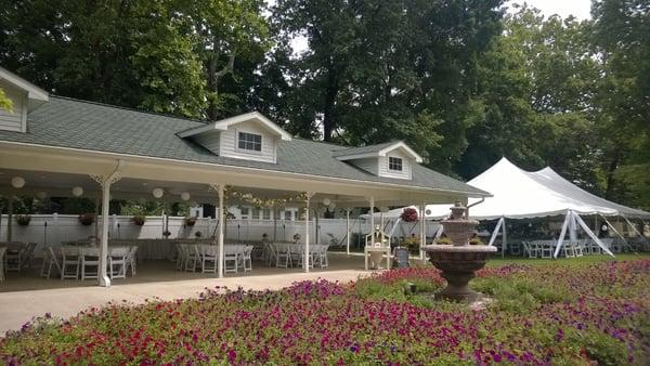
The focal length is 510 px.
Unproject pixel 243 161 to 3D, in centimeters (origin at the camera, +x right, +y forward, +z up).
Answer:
(-229, 1440, 59)

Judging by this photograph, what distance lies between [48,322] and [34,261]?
11812 mm

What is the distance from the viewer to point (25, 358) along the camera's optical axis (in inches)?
199

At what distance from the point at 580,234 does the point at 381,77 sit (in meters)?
14.1

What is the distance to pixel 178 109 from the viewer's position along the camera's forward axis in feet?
84.7

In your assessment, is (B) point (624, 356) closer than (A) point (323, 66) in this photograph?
Yes

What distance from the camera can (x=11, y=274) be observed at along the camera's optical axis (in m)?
13.9

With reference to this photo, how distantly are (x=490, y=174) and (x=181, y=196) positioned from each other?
52.1ft

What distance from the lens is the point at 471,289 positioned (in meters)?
10.9

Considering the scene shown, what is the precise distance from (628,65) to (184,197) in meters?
24.2

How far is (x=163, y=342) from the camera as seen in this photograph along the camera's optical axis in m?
5.49

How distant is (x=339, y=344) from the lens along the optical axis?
547 centimetres

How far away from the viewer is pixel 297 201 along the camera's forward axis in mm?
19734

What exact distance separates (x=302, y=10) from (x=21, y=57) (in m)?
16.1

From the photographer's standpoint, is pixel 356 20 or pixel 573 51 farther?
pixel 573 51

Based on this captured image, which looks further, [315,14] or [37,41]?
[315,14]

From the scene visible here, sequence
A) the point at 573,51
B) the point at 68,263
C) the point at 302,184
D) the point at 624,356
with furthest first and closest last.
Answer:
the point at 573,51
the point at 302,184
the point at 68,263
the point at 624,356

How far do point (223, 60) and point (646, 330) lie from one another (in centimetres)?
2945

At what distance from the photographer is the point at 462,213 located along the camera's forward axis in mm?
10547

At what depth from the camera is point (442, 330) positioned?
6.08 metres

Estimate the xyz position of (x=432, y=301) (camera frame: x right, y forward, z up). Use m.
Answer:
(1.95, 9.31, -2.15)

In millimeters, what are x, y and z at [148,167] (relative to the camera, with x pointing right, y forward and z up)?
(-4171, 12195, 372)

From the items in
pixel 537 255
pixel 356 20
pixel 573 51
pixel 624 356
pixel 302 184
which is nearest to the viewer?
pixel 624 356
